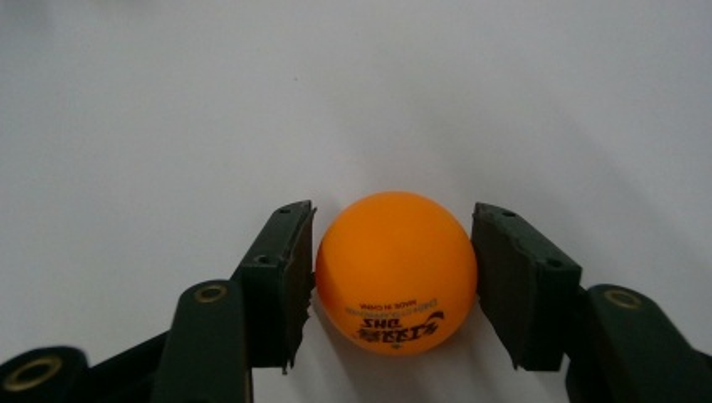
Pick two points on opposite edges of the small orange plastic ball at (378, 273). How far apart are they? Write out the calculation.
Physical size ≈ 3.4 cm
Edges: (316, 273), (476, 273)
Apparent size = 476 - 316 = 160 px
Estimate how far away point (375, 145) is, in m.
0.13
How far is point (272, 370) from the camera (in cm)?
10.5
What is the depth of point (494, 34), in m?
0.14
